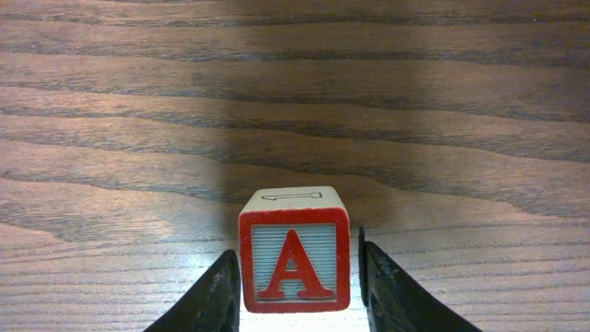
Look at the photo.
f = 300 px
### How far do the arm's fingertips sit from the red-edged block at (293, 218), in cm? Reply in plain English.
Straight-line range from the fingertips to the red-edged block at (293, 218): 2.6cm.

